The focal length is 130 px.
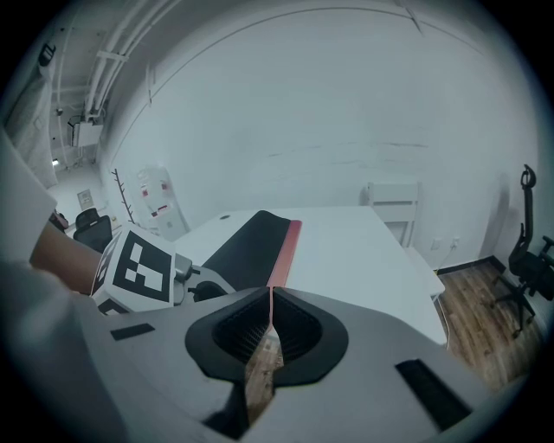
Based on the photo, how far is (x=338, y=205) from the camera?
2.472ft

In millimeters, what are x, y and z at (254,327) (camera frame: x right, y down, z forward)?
(-15, 75, 80)

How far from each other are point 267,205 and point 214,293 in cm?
74.9

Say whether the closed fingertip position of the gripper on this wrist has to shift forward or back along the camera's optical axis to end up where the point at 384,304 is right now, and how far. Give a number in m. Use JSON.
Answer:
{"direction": "forward", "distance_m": 0.057}

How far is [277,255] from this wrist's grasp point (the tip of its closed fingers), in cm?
24.9

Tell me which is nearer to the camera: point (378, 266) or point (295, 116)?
point (378, 266)

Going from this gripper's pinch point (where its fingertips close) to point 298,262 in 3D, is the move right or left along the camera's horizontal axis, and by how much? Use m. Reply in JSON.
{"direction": "right", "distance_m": 0.065}

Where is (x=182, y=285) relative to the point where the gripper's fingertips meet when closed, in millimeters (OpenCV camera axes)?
(-101, 18, 19)

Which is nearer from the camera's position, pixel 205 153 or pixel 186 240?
pixel 186 240

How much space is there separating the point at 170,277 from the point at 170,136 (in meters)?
1.413

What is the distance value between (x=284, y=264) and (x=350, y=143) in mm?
718

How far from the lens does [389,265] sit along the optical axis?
234 millimetres

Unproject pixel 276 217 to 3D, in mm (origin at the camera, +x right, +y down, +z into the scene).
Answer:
(6, -31, 607)

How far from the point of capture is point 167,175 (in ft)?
3.429

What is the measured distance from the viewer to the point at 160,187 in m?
1.010

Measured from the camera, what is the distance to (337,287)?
0.747 ft

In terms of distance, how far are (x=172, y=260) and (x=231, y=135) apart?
35.64 inches

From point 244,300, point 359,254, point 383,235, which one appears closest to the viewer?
point 244,300

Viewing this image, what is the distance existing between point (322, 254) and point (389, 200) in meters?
0.614

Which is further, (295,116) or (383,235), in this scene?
(295,116)

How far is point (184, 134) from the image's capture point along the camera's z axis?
820mm

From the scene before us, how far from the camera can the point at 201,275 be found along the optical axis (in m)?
0.173

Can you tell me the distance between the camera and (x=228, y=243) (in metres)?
0.462

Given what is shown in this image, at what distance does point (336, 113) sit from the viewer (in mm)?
542

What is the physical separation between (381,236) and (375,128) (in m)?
0.621

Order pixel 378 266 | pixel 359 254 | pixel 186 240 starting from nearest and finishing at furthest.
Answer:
pixel 378 266
pixel 359 254
pixel 186 240

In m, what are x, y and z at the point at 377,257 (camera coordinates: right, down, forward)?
(0.249, 0.080, 0.266)
